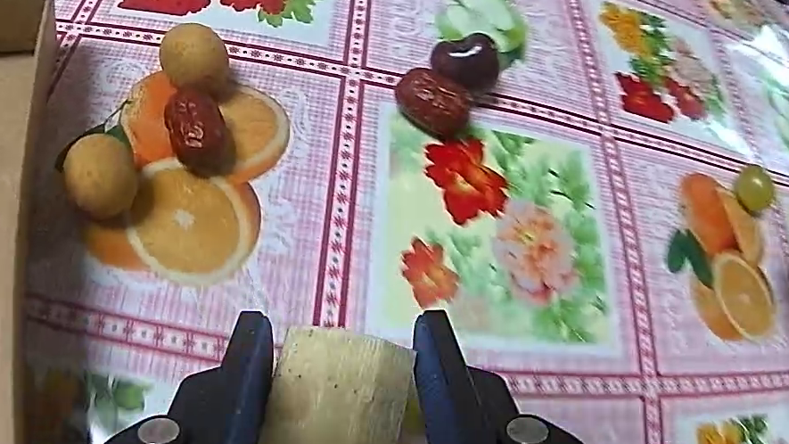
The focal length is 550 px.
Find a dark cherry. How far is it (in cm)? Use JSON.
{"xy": [469, 61], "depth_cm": 21.4}
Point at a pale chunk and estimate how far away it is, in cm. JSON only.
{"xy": [341, 387], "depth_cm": 10.1}
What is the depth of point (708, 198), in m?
0.232
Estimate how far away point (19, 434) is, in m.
0.102
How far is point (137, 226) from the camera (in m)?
0.173
